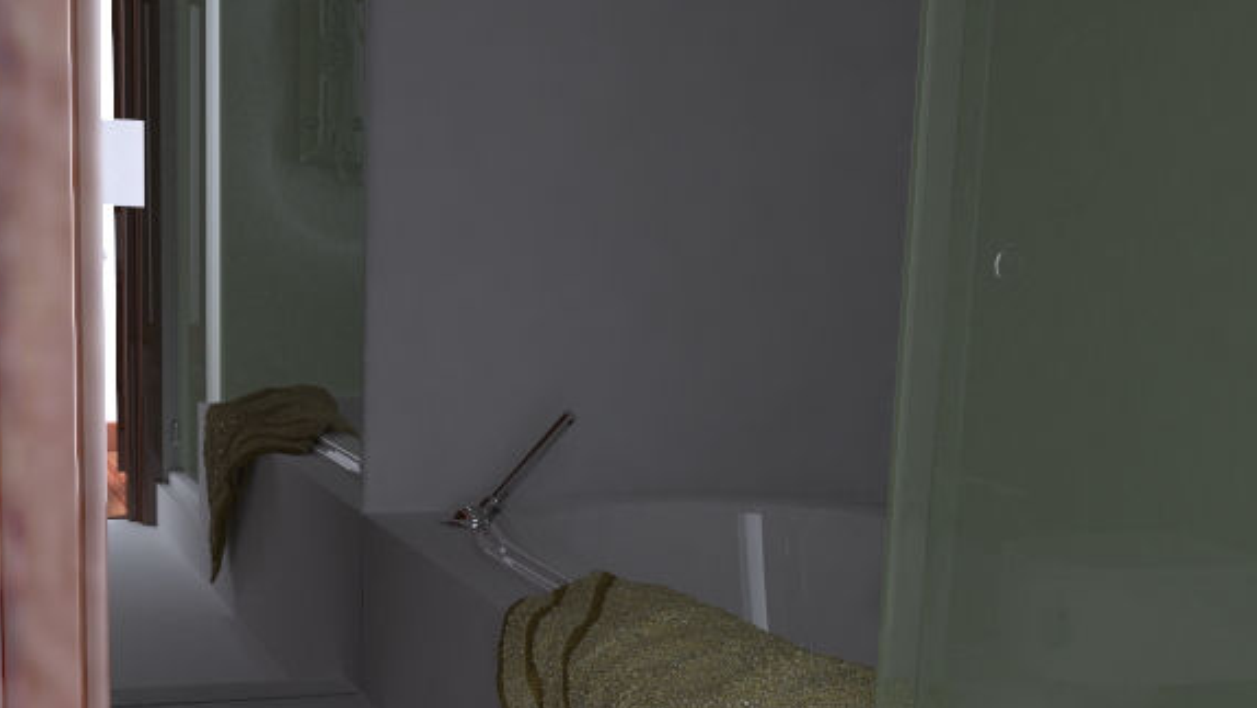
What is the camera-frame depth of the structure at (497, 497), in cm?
331.5
